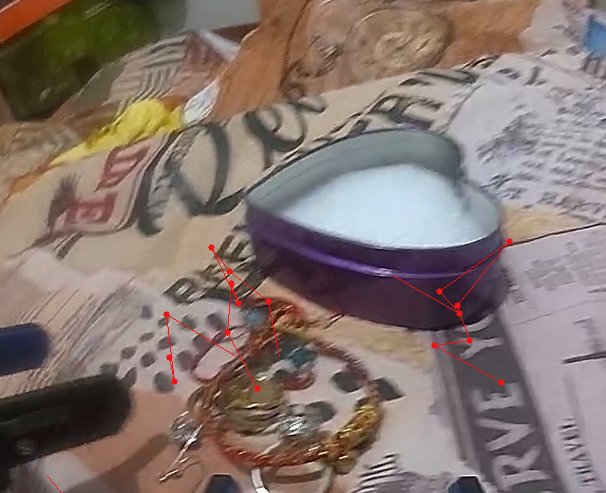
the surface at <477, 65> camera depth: 36.9 cm
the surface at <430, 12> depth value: 56.6 cm
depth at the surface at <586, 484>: 11.5 cm
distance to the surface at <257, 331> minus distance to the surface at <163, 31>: -158.9 cm
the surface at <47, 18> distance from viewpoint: 133.7 cm
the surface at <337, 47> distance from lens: 58.3 cm
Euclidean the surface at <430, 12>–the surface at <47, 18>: 127.6 cm
